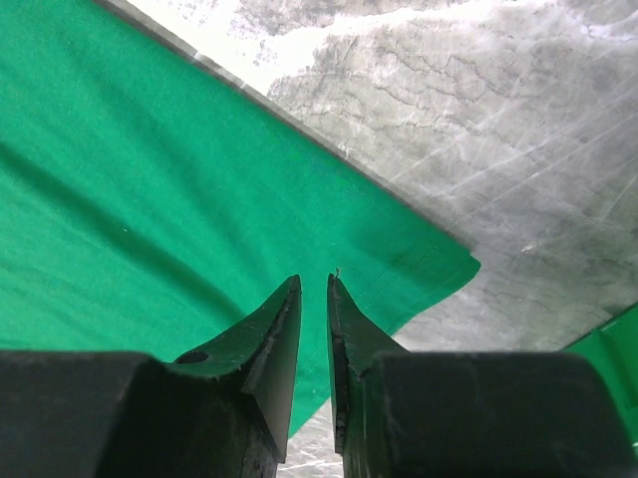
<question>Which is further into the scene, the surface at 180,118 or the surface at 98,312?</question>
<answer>the surface at 98,312</answer>
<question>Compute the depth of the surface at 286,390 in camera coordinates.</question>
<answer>10.5 centimetres</answer>
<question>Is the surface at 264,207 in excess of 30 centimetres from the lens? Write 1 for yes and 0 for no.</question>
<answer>0</answer>
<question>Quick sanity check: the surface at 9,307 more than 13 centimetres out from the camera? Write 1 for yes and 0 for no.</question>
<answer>1</answer>
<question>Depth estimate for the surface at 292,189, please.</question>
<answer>17.1 centimetres</answer>
